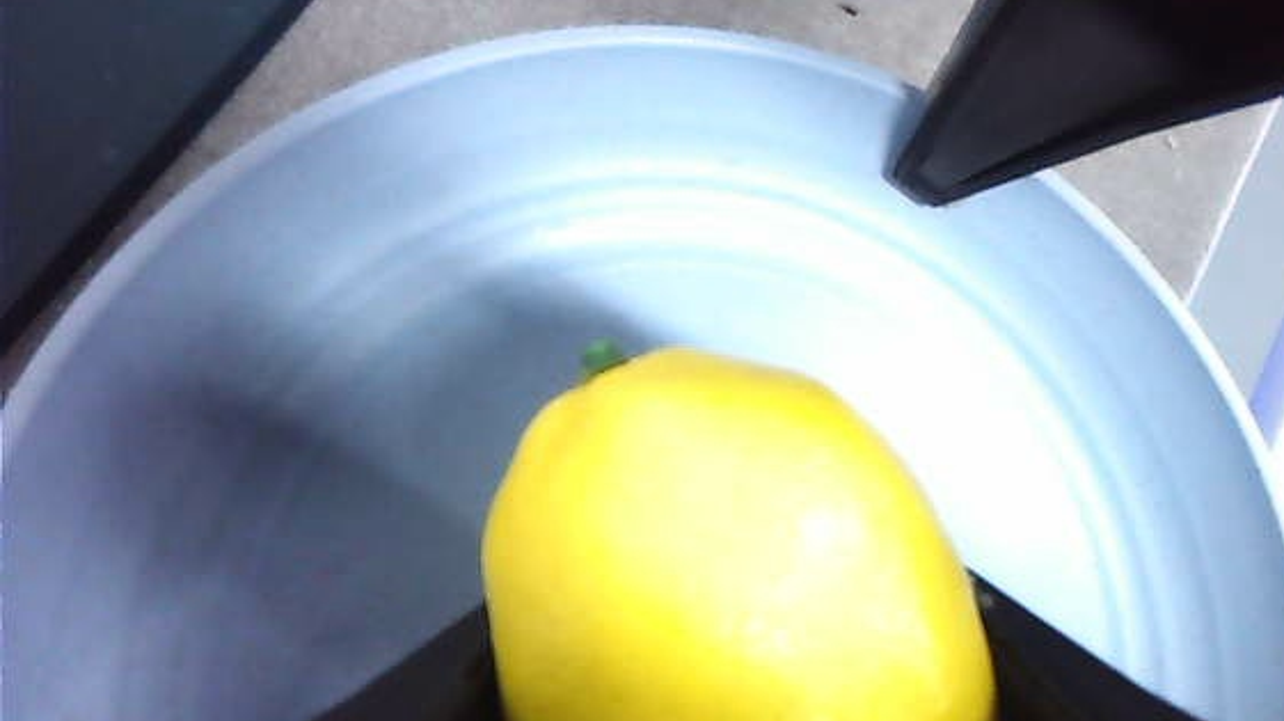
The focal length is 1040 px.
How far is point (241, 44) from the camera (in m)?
0.273
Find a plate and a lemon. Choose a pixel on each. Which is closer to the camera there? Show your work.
Plate: pixel (266, 420), depth ~ 18.4 cm
Lemon: pixel (740, 644), depth ~ 8.8 cm
Compare the depths: 8.8 < 18.4
Answer: lemon
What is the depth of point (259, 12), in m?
0.276
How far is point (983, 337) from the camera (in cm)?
22.0
